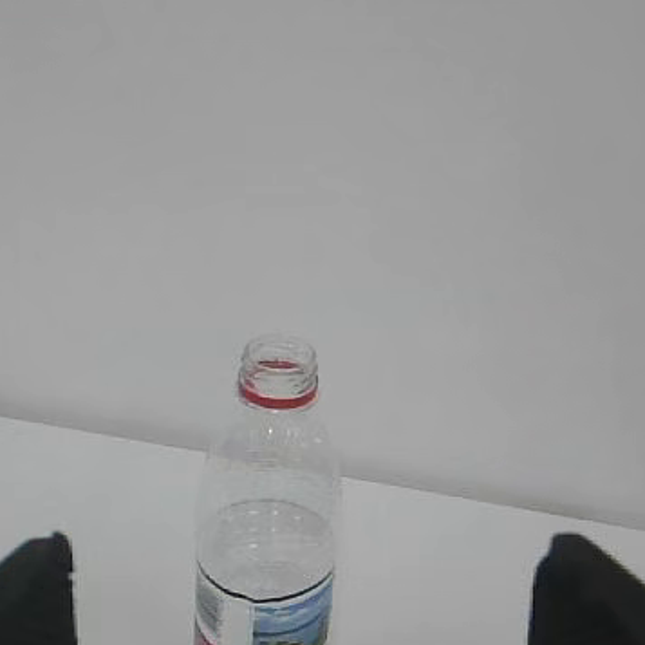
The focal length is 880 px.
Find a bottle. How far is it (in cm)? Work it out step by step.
Location: (270, 488)
Opposite edges: (197, 552), (332, 565)
Size in the image = √((332 − 197)² + (565 − 552)²) = 136 px
Real size ≈ 5.6 cm
Depth = focal length × real size / size in the image = 880 × 5.6 / 136 = 36.2 cm
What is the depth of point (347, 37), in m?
0.50
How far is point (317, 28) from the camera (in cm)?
50.1
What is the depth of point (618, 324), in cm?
55.8
